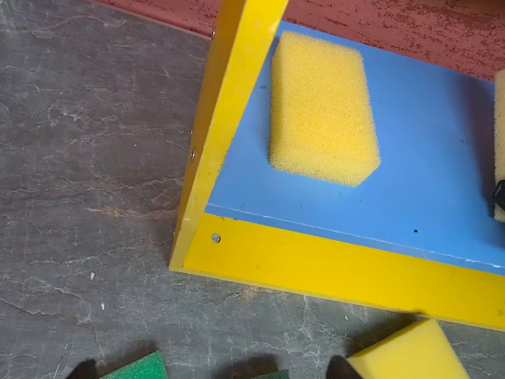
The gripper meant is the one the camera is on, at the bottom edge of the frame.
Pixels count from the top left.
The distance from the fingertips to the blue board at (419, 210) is 0.211 m.
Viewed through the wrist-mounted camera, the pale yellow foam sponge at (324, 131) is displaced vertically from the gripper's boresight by 0.025 m up.
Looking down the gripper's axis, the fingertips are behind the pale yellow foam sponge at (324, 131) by 0.149 m.
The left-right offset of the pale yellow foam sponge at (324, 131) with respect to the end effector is 0.076 m right.
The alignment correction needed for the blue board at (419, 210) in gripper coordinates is 0.153 m right and 0.029 m down.
